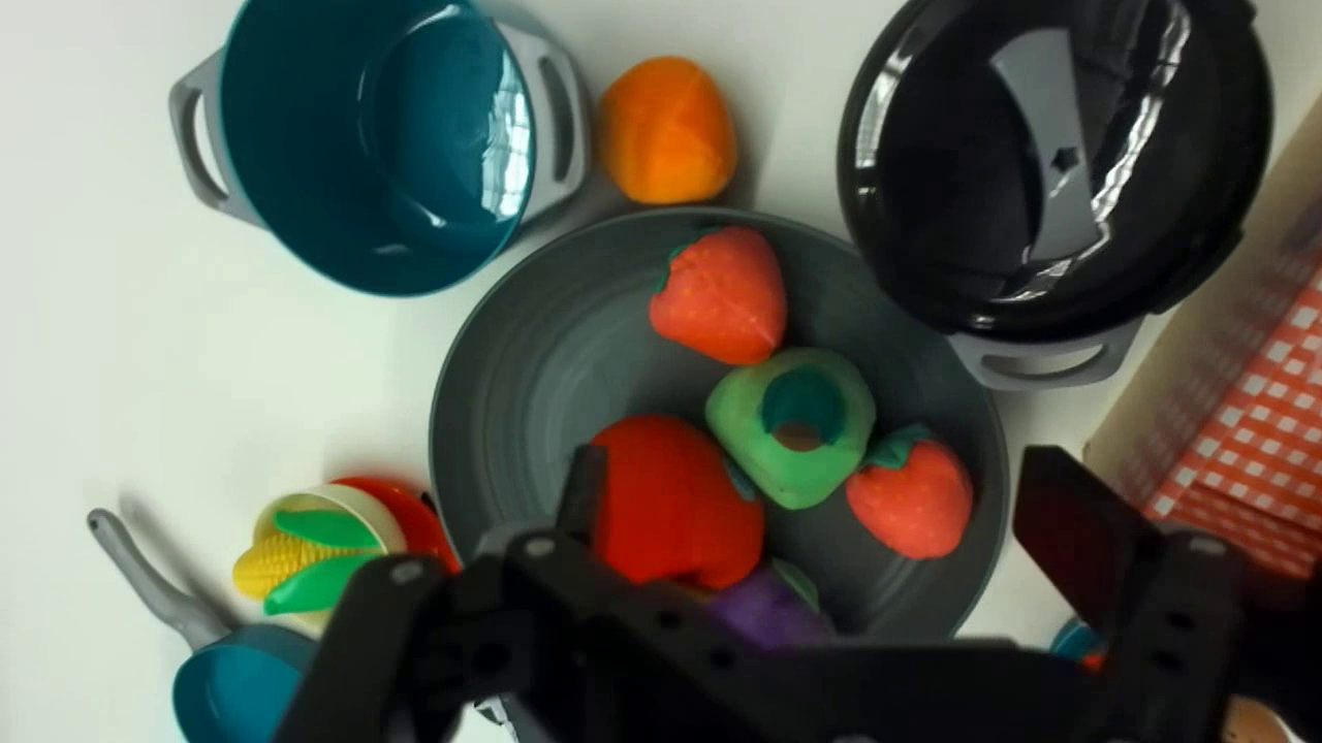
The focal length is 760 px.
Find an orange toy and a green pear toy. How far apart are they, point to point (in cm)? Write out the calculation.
Orange toy: pixel (669, 130), depth ~ 27.2 cm
Green pear toy: pixel (790, 428), depth ~ 25.4 cm
Difference in the image plane ~ 11.3 cm
Depth difference = 27.2 - 25.4 = 1.8 cm
Total distance = sqrt(difference in the image plane**2 + depth difference**2) = sqrt(11.3**2 + 1.8**2) = 11.4 cm
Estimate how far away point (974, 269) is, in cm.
22.5
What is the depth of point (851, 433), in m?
0.26
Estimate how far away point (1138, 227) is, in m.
0.21
